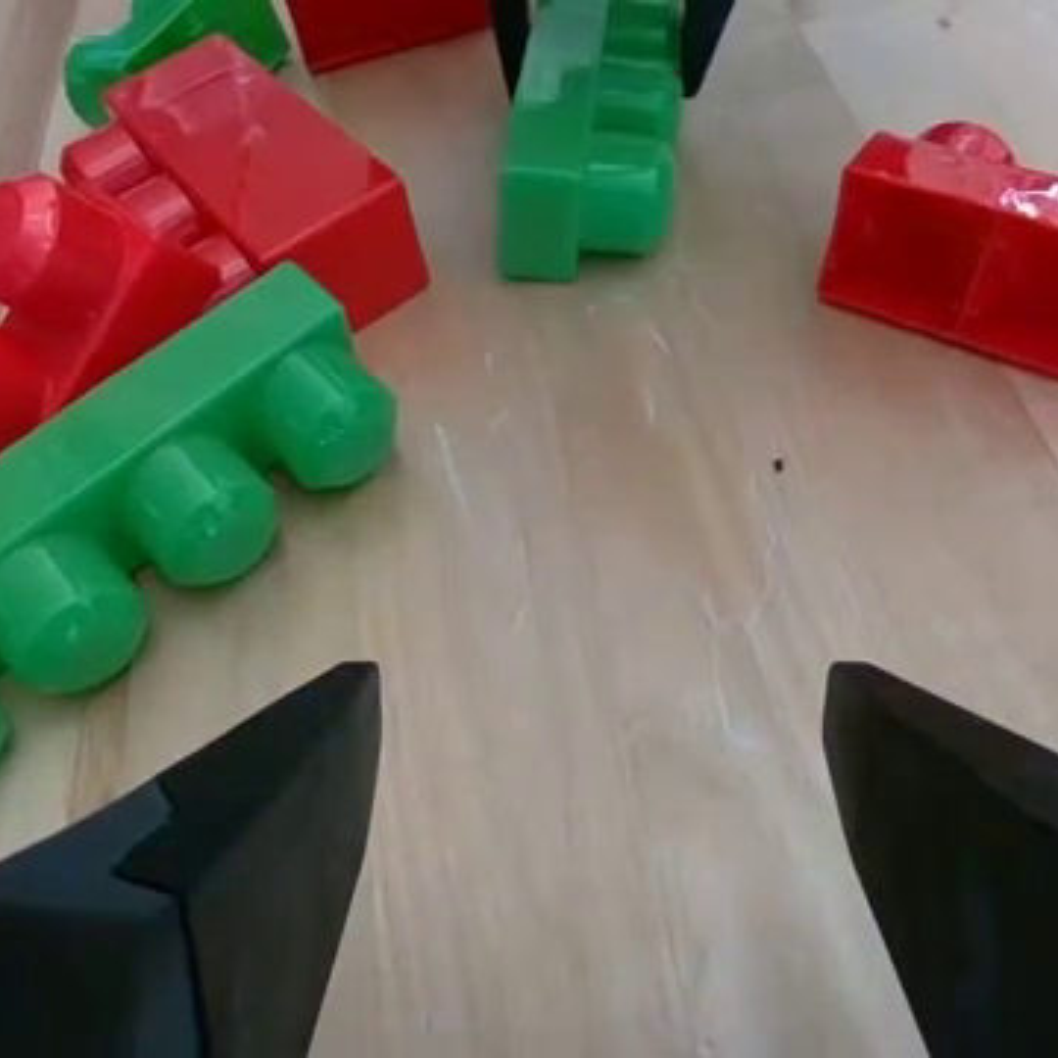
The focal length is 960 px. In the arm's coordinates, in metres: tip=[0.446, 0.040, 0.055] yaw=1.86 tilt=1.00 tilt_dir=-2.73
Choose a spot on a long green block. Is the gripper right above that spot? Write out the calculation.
Long green block: at (54, 559)
Spot straight below the gripper: (650, 860)
Error right in the picture ≈ -0.103 m
Error up in the picture ≈ 0.050 m
Picture right, in the arm's axes = (cos(yaw), sin(yaw)) = (cos(1.86), sin(1.86)) = (-0.285, 0.958)
Picture up, in the arm's axes = (-sin(yaw), cos(yaw)) = (-0.958, -0.285)
Move = error right * picture right + error up * picture up = -0.103 * (-0.285, 0.958) + 0.050 * (-0.958, -0.285) = (-0.019, -0.113) m
Target = tip + move = (0.446, 0.040) + (-0.019, -0.113) = (0.427, -0.073) m
Distance to move = sqrt((-0.019)^2 + (-0.113)^2) = 0.115 m
Lined up (within 0.02 m)? 0.115 >= 0.02, so no
